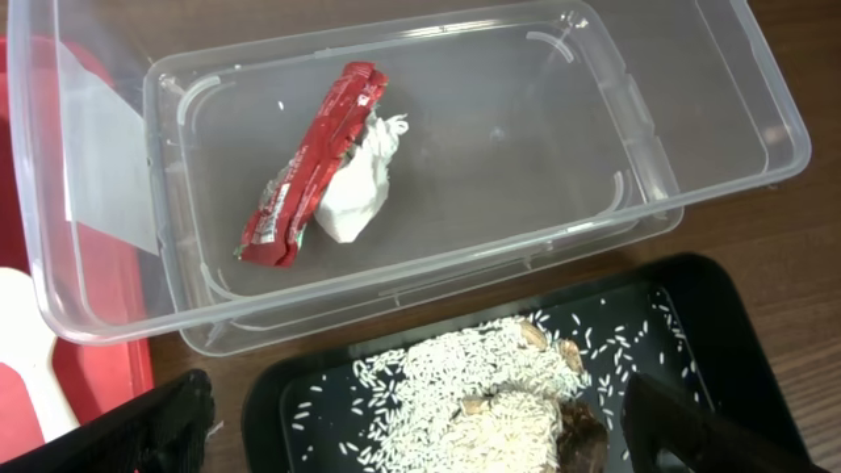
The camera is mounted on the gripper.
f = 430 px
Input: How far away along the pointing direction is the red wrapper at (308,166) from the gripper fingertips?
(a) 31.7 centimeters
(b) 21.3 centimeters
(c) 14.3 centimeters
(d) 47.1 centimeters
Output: (c)
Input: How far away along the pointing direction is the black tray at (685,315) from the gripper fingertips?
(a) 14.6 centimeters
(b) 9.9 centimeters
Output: (a)
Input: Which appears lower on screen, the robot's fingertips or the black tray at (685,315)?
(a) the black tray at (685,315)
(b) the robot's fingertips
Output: (b)
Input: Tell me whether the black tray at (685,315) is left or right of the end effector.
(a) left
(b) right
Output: (b)
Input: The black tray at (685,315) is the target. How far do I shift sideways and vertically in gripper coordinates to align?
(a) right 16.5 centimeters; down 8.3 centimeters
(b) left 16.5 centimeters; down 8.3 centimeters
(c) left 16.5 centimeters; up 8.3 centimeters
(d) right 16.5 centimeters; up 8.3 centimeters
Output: (a)
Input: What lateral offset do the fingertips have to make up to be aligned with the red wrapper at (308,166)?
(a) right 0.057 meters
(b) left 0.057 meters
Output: (b)
